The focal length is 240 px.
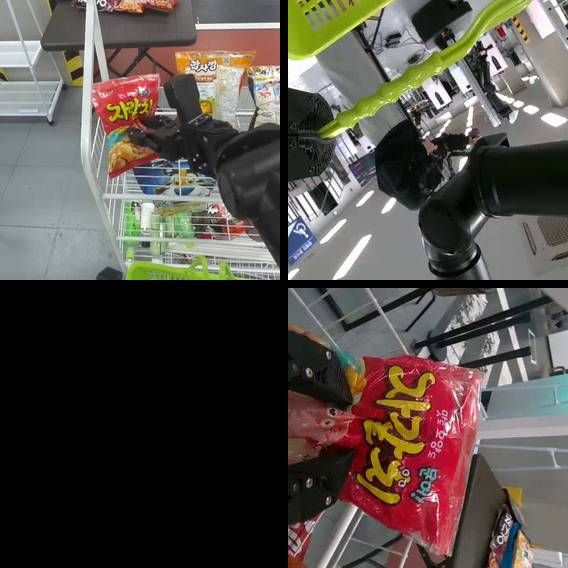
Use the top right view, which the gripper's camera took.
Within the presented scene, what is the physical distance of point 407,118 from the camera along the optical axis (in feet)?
5.652

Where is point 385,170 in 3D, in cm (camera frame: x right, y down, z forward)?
(-30.3, 21.3, 173.1)

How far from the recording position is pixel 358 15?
0.369 metres

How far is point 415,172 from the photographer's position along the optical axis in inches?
68.47

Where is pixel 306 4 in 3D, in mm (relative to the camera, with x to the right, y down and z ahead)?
(-188, -210, 359)

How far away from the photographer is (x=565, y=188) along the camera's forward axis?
25.5cm

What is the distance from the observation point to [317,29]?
371mm

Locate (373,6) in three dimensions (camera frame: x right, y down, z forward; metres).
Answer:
(-0.083, -0.206, 0.365)

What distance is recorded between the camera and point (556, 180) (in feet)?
0.853

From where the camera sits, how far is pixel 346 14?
1.210ft

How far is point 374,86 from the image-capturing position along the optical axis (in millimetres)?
1695

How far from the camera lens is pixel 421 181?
175.6 centimetres
